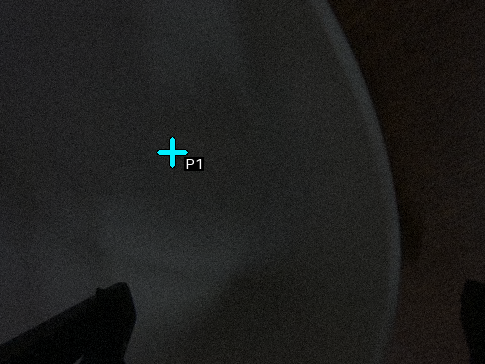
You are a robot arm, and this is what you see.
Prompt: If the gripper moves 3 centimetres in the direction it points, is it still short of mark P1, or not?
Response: Yes

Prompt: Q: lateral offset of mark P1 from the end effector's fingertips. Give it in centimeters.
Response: Left by 4.5 centimetres

